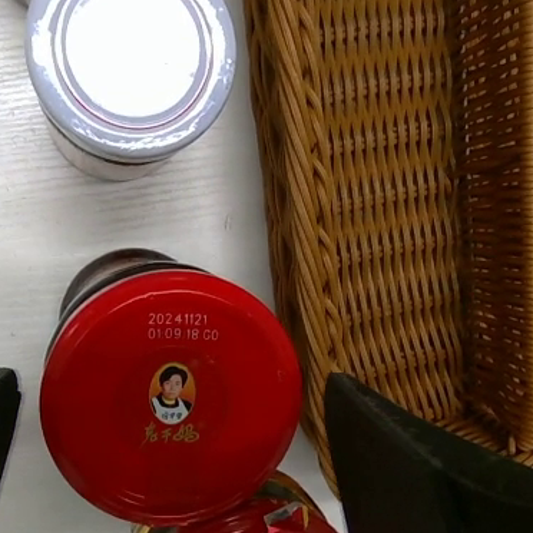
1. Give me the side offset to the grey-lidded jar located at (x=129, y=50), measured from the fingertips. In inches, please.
Left: 0.5 in.
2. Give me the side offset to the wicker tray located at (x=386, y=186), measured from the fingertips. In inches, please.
Right: 3.9 in.
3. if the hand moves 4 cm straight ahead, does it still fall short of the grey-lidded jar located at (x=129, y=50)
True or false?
True.
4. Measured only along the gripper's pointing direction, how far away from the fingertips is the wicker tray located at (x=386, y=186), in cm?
14.1 cm.
